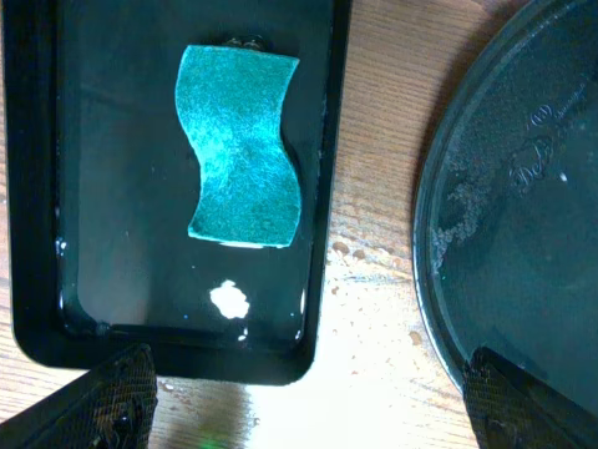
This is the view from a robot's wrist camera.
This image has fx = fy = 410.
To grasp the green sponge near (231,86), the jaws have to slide left.
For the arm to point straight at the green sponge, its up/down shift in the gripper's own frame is 4.1 centimetres up.
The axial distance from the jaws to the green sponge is 17.0 centimetres.
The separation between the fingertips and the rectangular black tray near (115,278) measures 22.8 centimetres.
